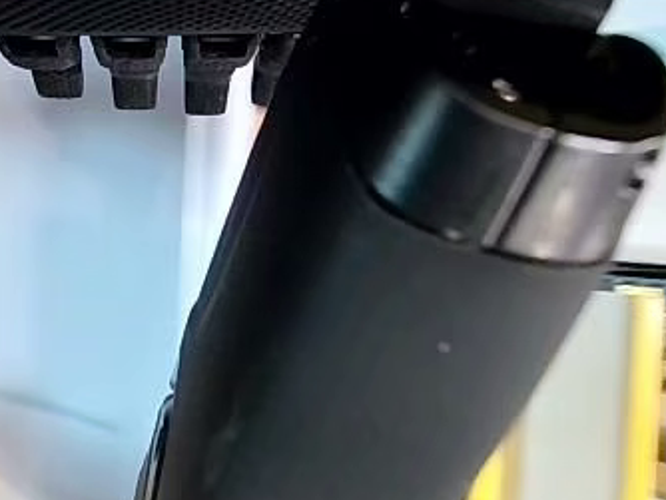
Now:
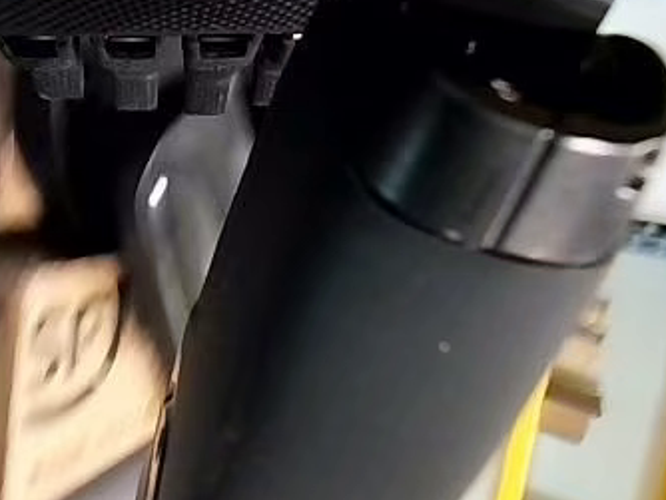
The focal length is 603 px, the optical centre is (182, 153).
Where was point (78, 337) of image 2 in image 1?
hidden
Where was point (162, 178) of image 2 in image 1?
hidden
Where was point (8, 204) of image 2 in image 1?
hidden
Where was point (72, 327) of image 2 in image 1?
hidden
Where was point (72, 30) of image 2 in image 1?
on the gripper
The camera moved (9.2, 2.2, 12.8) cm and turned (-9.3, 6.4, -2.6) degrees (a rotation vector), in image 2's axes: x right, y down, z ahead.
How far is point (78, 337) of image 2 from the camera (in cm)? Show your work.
In image 1: hidden, so can't triangulate
Depth by eye ~ 35.9 cm
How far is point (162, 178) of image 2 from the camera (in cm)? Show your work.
In image 1: hidden, so can't triangulate
Depth by eye ~ 33.4 cm
